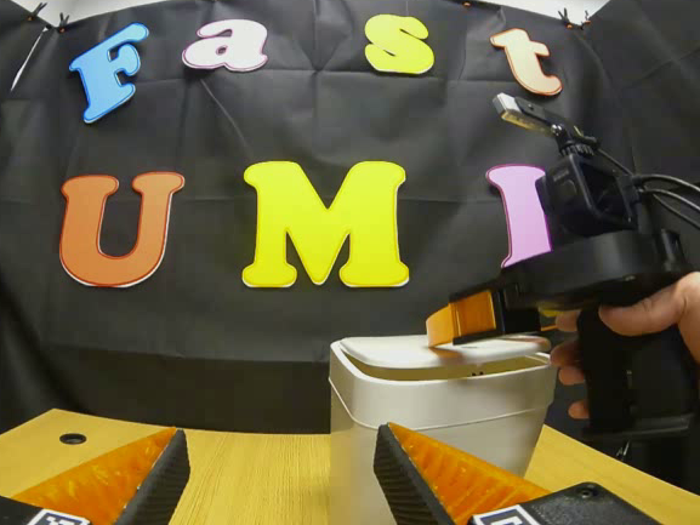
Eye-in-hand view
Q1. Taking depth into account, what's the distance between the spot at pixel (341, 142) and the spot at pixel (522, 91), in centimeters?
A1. Roughly 51.5 centimeters.

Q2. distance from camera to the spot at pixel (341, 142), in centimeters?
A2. About 79.8 centimeters from the camera.

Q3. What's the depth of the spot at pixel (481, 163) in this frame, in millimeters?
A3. 811 millimeters from the camera.

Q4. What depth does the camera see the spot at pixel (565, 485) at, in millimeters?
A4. Somewhere near 424 millimeters.

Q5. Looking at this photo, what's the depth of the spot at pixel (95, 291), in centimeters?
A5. I'd say 66.6 centimeters.

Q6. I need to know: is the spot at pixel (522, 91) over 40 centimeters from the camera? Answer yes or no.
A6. yes

